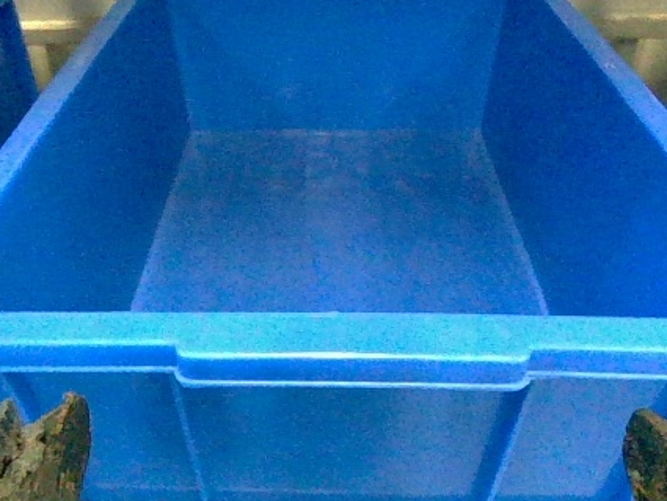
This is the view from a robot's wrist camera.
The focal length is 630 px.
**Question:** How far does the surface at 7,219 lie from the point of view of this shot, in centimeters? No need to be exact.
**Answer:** Looks like 28 cm.

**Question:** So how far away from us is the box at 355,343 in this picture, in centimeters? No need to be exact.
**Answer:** Somewhere near 21 cm.

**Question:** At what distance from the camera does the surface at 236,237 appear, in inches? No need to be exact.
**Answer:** It's 21 in away.

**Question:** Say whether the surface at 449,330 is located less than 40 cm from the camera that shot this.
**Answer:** yes

